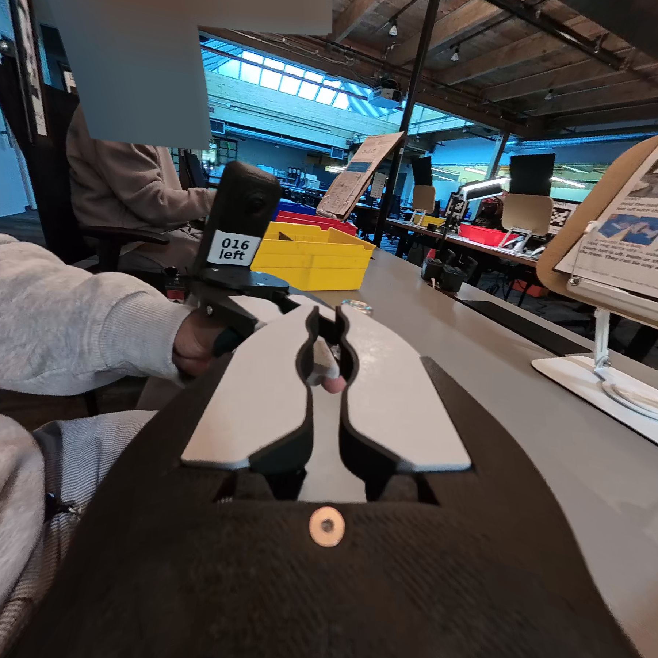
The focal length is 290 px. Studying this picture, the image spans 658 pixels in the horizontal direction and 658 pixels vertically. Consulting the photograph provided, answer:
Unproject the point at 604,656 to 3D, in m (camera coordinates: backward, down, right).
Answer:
(-0.042, 0.045, 0.038)

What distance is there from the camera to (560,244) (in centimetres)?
42.4

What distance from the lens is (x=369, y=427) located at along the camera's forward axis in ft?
0.240

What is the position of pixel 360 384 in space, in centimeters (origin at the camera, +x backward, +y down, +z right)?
(-8.6, 1.6, 0.9)

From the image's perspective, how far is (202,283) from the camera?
211 millimetres

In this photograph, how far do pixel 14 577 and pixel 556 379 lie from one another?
570mm

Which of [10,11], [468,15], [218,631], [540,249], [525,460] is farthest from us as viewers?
[468,15]

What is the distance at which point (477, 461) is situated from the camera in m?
0.066

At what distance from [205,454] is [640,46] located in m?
4.350

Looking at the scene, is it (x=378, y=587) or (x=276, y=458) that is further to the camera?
(x=276, y=458)

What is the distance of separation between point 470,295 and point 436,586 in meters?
0.843

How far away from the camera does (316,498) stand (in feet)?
0.696

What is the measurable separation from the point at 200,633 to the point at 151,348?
24.5cm

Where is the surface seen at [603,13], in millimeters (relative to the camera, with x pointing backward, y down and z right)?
(-2200, -2405, 2086)

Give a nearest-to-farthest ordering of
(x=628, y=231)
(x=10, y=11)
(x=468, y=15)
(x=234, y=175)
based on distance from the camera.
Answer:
(x=234, y=175)
(x=628, y=231)
(x=10, y=11)
(x=468, y=15)

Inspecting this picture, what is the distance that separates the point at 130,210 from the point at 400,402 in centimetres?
112.8

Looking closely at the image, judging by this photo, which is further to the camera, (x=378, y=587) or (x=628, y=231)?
(x=628, y=231)

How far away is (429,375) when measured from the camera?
0.089 metres

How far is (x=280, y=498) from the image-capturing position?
207mm

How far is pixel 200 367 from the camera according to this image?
0.243 meters

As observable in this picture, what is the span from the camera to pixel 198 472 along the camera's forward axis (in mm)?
63

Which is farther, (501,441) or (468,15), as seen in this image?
(468,15)
